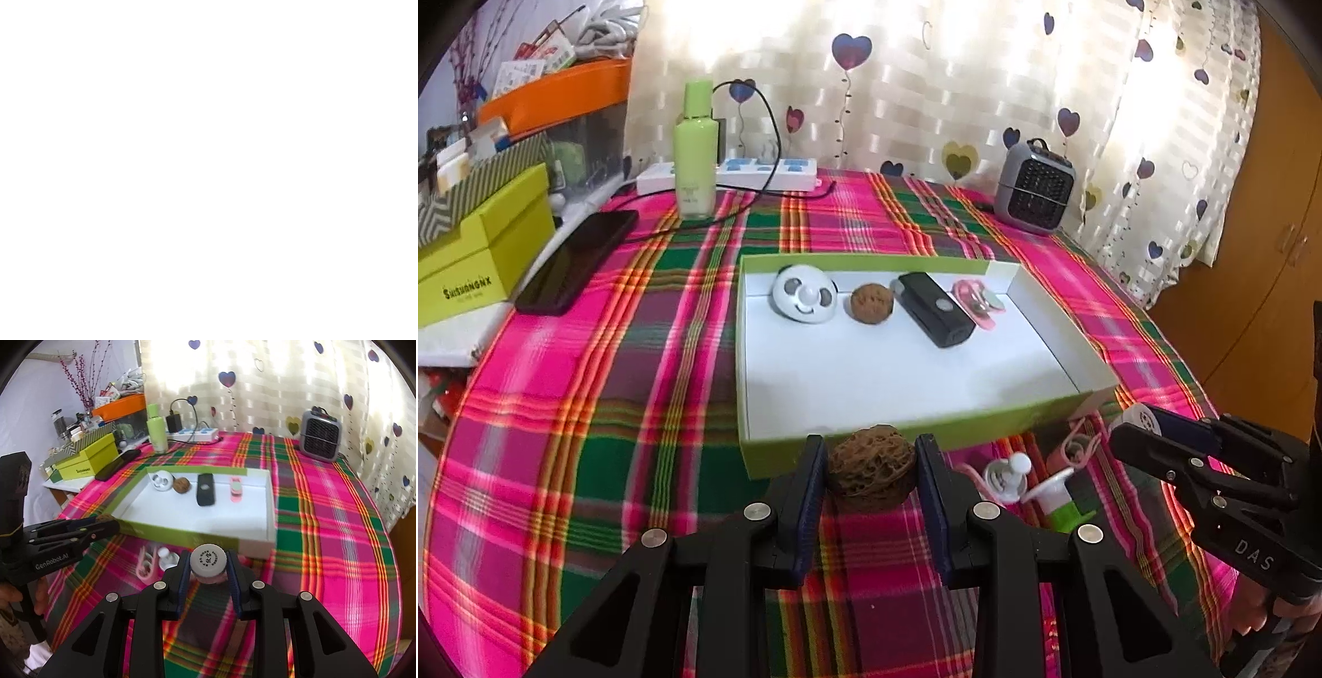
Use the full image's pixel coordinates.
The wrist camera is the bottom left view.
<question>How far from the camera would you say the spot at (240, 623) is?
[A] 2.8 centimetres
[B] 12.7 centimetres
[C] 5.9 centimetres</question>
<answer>B</answer>
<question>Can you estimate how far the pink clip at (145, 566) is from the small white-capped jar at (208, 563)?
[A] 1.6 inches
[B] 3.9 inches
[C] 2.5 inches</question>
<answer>B</answer>
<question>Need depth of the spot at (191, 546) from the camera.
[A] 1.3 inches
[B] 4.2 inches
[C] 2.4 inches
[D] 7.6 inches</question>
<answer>D</answer>
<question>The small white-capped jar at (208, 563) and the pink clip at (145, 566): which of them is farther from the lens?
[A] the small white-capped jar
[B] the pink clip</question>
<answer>B</answer>
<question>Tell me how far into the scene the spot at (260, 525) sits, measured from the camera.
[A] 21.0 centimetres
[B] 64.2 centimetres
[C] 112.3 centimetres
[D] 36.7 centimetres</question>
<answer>A</answer>
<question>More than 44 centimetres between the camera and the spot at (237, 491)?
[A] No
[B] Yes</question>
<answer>A</answer>
